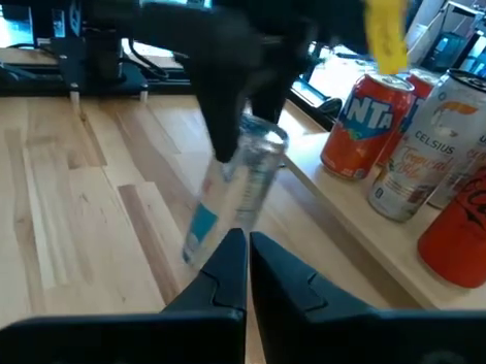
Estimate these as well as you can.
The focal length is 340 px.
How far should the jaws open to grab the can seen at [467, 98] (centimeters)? 5
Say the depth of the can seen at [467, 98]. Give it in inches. 11
